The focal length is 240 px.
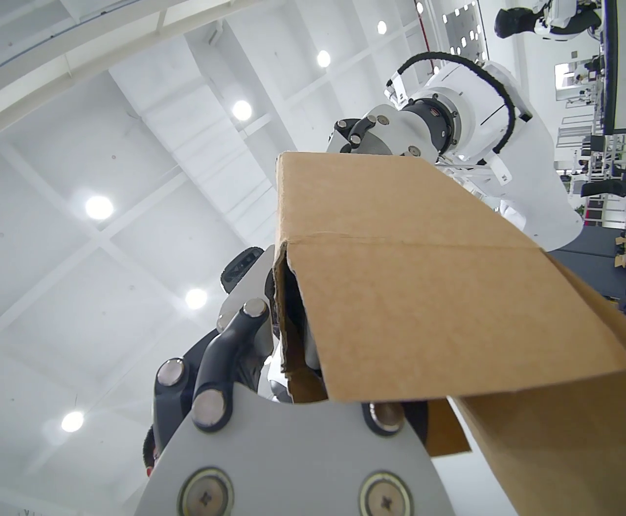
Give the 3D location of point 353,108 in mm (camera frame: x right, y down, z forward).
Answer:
(1096, -3158, 4964)

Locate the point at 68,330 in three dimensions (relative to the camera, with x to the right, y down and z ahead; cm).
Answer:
(-429.4, 140.6, 411.5)

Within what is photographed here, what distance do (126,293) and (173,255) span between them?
3.606ft

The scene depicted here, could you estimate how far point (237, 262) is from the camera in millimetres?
596

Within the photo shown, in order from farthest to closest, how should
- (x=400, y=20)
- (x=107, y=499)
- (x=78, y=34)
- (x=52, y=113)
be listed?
(x=400, y=20), (x=107, y=499), (x=52, y=113), (x=78, y=34)

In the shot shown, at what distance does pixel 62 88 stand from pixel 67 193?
77.78 inches

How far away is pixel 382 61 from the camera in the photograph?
16.870ft

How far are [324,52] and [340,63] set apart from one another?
400 mm

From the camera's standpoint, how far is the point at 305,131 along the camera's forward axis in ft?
15.25

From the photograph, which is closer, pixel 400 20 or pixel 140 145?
pixel 140 145

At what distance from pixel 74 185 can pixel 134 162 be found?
1104mm

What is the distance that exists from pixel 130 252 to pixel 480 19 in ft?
30.38

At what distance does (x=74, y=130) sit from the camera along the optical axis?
398.4 centimetres

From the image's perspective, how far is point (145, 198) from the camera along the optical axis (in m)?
4.64

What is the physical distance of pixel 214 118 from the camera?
4.59 metres

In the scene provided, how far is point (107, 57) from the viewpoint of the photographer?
3041 millimetres

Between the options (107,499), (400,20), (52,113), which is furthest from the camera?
(400,20)

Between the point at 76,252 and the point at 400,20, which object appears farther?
the point at 400,20

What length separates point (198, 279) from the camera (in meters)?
4.86

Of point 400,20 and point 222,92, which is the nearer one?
point 222,92

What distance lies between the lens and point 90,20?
2.49 metres

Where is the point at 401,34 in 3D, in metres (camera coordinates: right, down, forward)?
(2.369, -5.266, 5.220)

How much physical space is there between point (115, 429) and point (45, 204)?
4328 millimetres
